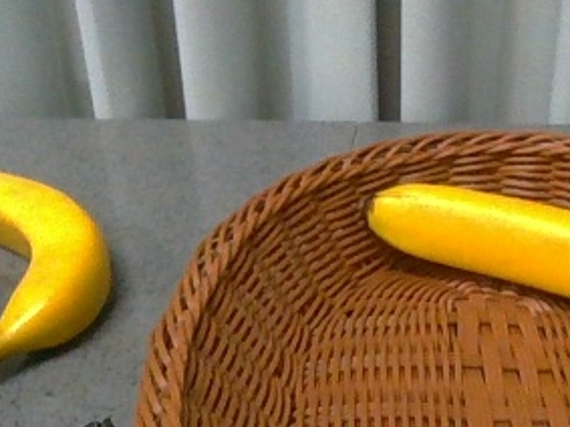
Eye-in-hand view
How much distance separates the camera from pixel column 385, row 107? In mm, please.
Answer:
It's about 665 millimetres away.
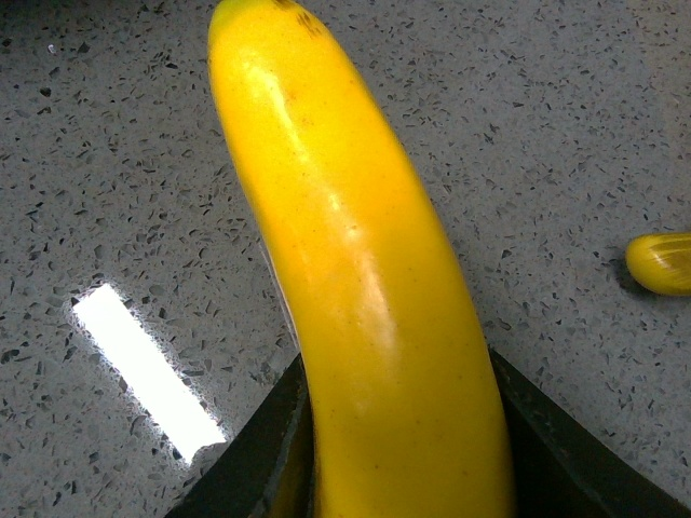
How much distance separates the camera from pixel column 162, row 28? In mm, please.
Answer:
It's about 145 millimetres away.
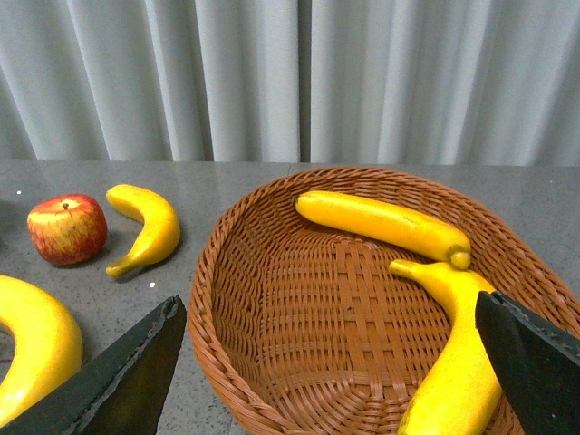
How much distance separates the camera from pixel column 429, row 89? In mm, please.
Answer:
It's about 592 millimetres away.
